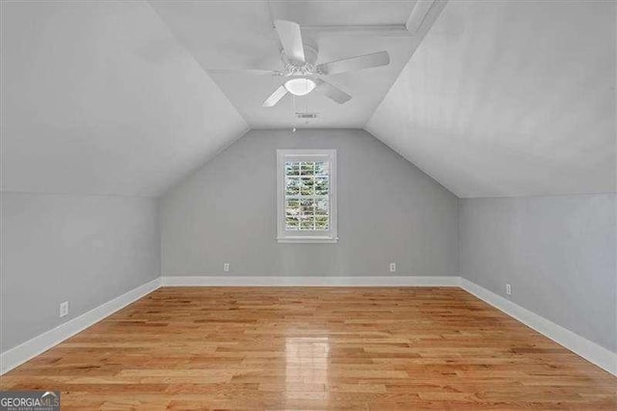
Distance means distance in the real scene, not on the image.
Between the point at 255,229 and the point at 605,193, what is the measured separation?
418 cm

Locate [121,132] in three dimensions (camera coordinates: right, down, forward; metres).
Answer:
(-1.62, -0.63, 3.03)

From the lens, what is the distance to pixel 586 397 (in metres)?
2.36

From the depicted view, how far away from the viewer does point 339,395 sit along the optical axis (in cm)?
241

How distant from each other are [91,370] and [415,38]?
3.53m

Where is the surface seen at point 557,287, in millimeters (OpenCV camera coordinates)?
(2355, 779, 3295)

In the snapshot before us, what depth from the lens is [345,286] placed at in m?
5.39

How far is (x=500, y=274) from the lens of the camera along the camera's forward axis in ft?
14.1

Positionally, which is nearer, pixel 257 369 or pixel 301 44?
pixel 301 44

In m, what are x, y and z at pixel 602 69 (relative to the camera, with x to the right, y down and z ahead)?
(1.46, -0.67, 1.74)

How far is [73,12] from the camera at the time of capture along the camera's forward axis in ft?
5.90

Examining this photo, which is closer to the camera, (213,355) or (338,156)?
(213,355)

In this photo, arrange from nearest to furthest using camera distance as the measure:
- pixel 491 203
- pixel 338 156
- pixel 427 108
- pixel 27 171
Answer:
pixel 27 171 → pixel 427 108 → pixel 491 203 → pixel 338 156

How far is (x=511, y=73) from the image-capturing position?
218 centimetres

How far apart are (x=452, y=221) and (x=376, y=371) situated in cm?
336

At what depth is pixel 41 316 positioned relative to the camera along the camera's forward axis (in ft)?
10.00

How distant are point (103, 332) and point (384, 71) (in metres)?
3.74

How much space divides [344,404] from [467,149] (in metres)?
2.65

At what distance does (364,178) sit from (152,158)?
303 cm

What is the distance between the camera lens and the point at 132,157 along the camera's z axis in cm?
358

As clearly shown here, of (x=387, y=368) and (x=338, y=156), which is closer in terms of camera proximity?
(x=387, y=368)

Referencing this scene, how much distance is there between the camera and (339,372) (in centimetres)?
271

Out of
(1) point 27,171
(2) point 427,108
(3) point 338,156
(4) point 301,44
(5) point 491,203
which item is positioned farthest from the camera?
(3) point 338,156
